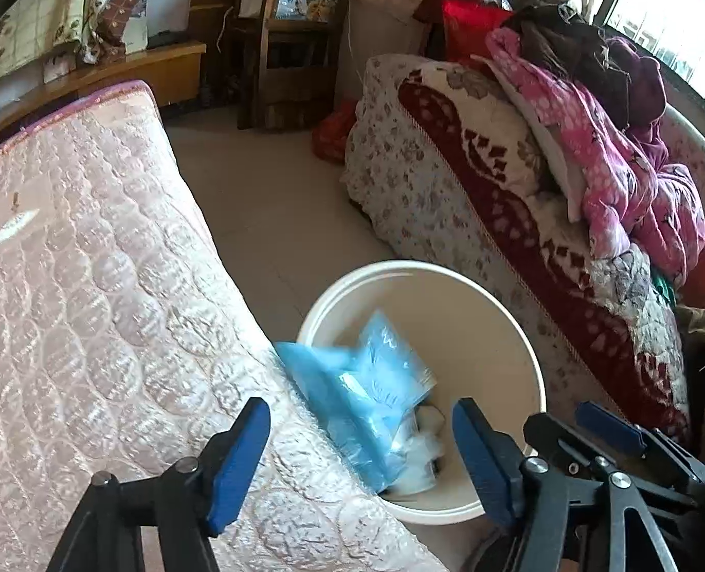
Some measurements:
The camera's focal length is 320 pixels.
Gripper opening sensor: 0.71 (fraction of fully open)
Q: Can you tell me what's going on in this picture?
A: Dark gripper fingers reach into a cluttered room where a pale bin holding blue plastic stands between a quilted mattress and a sofa draped with floral fabric and piled with clothes.
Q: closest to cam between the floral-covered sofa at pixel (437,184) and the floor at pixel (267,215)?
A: The floral-covered sofa.
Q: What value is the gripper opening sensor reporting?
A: 0.71 of fully open
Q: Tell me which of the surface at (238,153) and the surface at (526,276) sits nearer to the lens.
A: The surface at (526,276).
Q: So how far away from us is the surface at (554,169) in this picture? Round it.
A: 47 cm.
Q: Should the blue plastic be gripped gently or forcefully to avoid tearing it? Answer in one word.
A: Gently
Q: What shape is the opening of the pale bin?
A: Round
